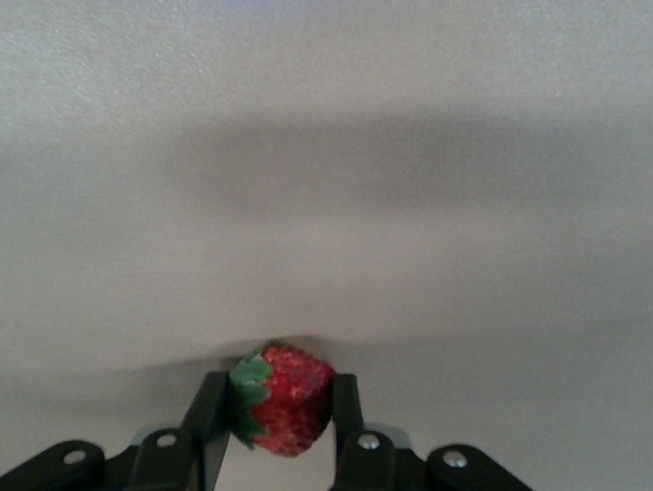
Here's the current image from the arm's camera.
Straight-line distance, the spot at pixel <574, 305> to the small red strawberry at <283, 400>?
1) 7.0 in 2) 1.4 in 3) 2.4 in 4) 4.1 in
4)
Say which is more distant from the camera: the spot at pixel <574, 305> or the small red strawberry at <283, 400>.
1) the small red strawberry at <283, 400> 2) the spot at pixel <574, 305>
2)
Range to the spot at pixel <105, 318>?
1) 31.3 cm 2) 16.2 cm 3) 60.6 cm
2)
